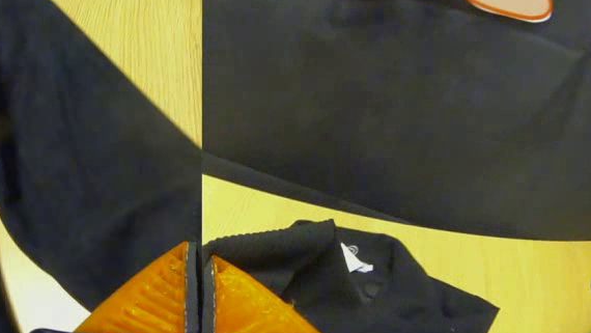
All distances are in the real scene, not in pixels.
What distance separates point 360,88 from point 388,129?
0.080 m

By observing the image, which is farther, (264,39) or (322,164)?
(322,164)

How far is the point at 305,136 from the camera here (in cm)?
49.5

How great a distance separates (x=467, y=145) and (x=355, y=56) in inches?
9.22

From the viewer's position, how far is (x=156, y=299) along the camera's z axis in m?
0.092

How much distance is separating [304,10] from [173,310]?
0.414 meters

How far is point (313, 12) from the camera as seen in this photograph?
400 mm

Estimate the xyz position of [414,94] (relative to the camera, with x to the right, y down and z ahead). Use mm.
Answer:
(175, -108, 462)

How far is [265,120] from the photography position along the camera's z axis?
1.573 feet

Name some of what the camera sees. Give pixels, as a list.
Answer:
- garment (414, 317)

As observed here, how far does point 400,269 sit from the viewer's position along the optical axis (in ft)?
1.279

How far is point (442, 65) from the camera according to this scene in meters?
0.438

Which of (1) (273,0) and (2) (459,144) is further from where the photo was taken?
(2) (459,144)

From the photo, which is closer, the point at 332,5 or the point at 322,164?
the point at 332,5

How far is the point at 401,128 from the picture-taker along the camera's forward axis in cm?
48.6

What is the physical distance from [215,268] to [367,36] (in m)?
0.401

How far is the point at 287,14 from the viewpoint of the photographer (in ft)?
1.306

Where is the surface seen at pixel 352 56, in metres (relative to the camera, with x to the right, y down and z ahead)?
(0.082, -0.161, 0.434)
